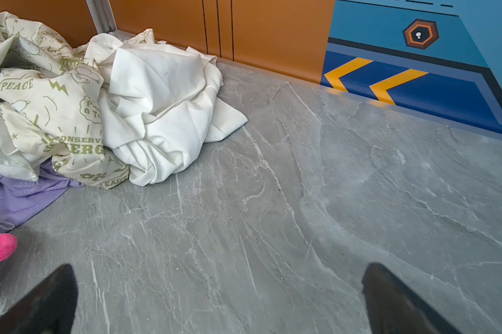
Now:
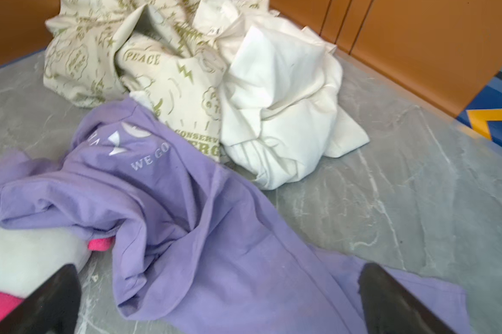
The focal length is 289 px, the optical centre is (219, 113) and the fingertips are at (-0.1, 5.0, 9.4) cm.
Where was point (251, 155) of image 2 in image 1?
[137, 153]
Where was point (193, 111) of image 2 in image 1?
[70, 118]
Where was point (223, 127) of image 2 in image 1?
[106, 131]
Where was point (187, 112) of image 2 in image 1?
[64, 120]
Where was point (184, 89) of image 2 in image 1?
[60, 102]
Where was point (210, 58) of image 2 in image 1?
[85, 72]
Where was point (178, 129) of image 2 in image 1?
[57, 135]
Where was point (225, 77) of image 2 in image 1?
[108, 93]
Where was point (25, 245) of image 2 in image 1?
out of view
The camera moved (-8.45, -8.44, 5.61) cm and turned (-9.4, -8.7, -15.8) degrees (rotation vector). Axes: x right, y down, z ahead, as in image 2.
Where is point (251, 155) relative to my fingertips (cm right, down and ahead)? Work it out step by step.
Same point in image 1: (137, 153)
Lens distortion: small
With the camera's turn undone = (137, 153) rotated by (9.4, 8.7, 15.8) degrees = (182, 88)
Disparity in x = 182 - 251 = -69 px
Pixels from centre = 182 - 219 = -37 px
Depth = (focal length * move right - pixels from centre * move ahead) / disparity = (289 * (-8.45) - (-37) * 5.61) / (-69) = (-2442.05 - (-207.57)) / (-69) = -2234.48 / (-69) = 32.4 cm
Right of the camera ≈ 3.5 cm
Down from the camera ≈ 4.4 cm
Offset = (right, down, depth) - fingertips = (3.5, 4.4, 32.4) - (-0.1, 5.0, 9.4) = (3.6, -0.6, 23.0) cm
Between the fingers? no
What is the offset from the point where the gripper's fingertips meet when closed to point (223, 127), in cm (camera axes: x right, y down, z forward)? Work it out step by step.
Same point in image 1: (106, 131)
Lens distortion: small
With the camera's turn undone = (106, 131) rotated by (9.4, 8.7, 15.8) degrees = (159, 60)
Disparity in y = 60 - 127 = -67 px
Pixels from centre = 60 - 113 = -53 px
Depth = (focal length * move down - pixels from centre * move ahead) / disparity = (289 * (-8.44) - (-53) * 5.61) / (-67) = (-2439.16 - (-297.33)) / (-67) = -2141.83 / (-67) = 32.0 cm
Right of the camera = (x - centre x) * depth / focal length = (223 - 219) * 32.0 / 289 = 0.4 cm
Down from the camera = (y - centre y) * depth / focal length = (127 - 113) * 32.0 / 289 = 1.6 cm
Offset = (right, down, depth) - fingertips = (0.4, 1.6, 32.0) - (-0.1, 5.0, 9.4) = (0.5, -3.4, 22.6) cm
Between the fingers? no
